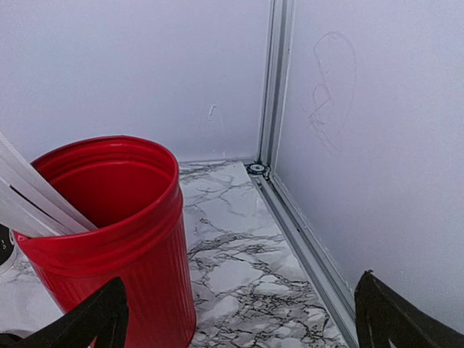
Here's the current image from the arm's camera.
Operator: Forward distance along the approach axis, fingertips to the red tub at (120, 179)?
Robot: 10.2 cm from the fingertips.
Operator: Camera view: the red tub left or right of the gripper?
Robot: Easy: left.
